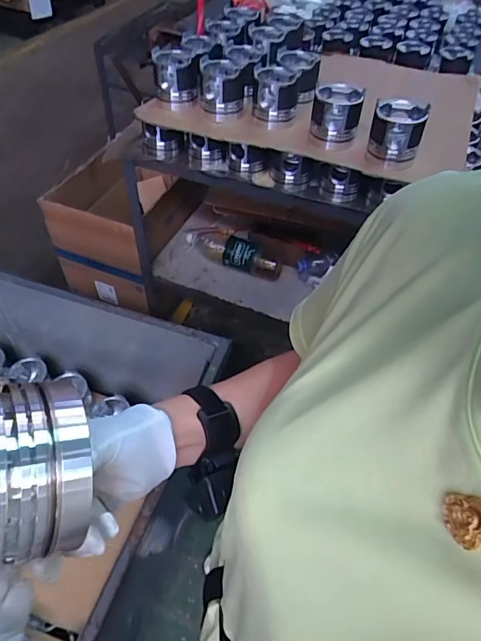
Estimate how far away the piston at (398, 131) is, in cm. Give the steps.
Edge pixels: (404, 98), (389, 164)
True span ≈ 13.3 cm
Span in the image = √((404 − 389)² + (164 − 98)²) = 68 px
Focal length ≈ 460 px
Distance = focal length × true span / span in the image = 460 × 13.3 / 68 = 90.0 cm
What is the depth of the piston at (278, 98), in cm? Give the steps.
Edge pixels: (275, 66), (275, 123)
True span ≈ 12.5 cm
Span in the image = 123 − 66 = 57 px
Distance = focal length × true span / span in the image = 460 × 12.5 / 57 = 100.9 cm
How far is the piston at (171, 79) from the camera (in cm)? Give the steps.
Edge pixels: (174, 48), (174, 103)
True span ≈ 12.5 cm
Span in the image = 103 − 48 = 55 px
Distance = focal length × true span / span in the image = 460 × 12.5 / 55 = 104.5 cm
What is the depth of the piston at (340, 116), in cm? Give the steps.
Edge pixels: (337, 83), (337, 143)
True span ≈ 12.5 cm
Span in the image = 143 − 83 = 60 px
Distance = focal length × true span / span in the image = 460 × 12.5 / 60 = 95.8 cm
